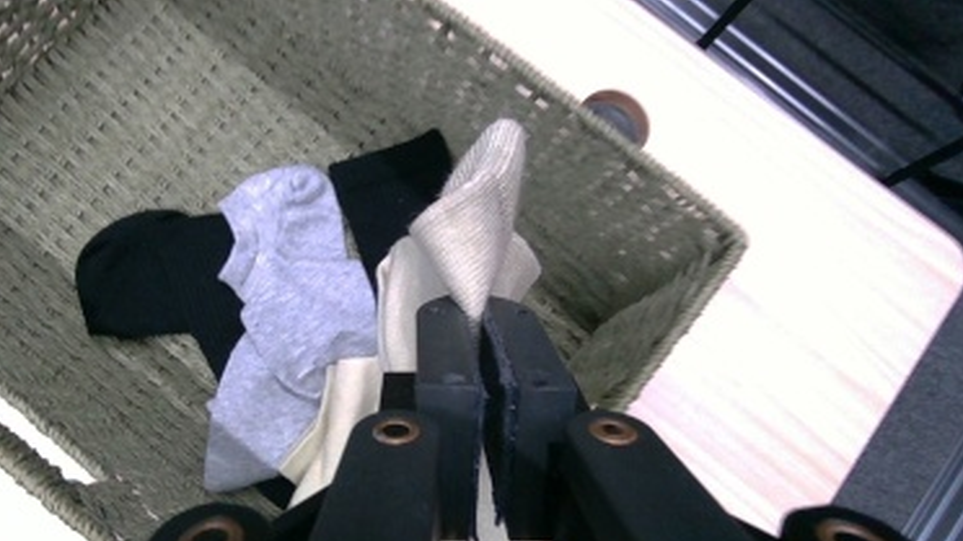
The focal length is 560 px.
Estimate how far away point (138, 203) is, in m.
0.341
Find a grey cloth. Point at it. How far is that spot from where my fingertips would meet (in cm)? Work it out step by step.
Where the fingertips would meet: at (465, 340), depth ~ 11.2 cm
Grey cloth: at (301, 288), depth ~ 31.9 cm
Forward = object depth - fingertip depth = 31.9 - 11.2 = 20.7 cm
Right of the fingertips ~ -7.6 cm
Down from the fingertips ~ -1.7 cm
Distance = sqrt(forward**2 + right**2 + down**2) = sqrt(20.7**2 + (-7.6)**2 + (-1.7)**2) = 22.1 cm
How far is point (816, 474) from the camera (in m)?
0.347
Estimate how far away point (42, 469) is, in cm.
21.3
